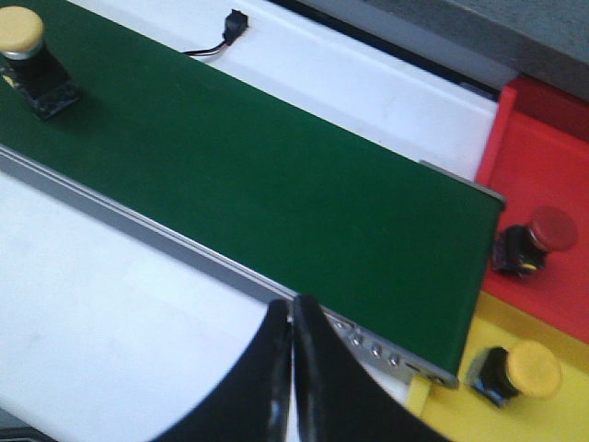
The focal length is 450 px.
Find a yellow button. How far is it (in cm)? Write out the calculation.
Position in the image: (535, 373)
Edge pixels: (534, 342), (534, 397)
Apparent size = 397 - 342 = 55 px
Real size ~ 3.7 cm
Distance from the camera = focal length * real size / apparent size = 450 * 3.7 / 55 = 30.3 cm
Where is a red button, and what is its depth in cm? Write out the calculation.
Position in the image: (555, 232)
Edge pixels: (537, 244), (567, 215)
Apparent size = sqrt((567 - 537)**2 + (244 - 215)**2) = 42 px
Real size ~ 3.5 cm
Distance from the camera = focal length * real size / apparent size = 450 * 3.5 / 42 = 37.5 cm
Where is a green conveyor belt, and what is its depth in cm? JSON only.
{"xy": [352, 225], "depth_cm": 35.2}
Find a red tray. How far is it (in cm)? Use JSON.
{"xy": [535, 163], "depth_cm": 48.1}
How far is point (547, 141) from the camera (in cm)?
49.5
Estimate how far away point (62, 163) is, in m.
0.347
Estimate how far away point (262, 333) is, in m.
0.094
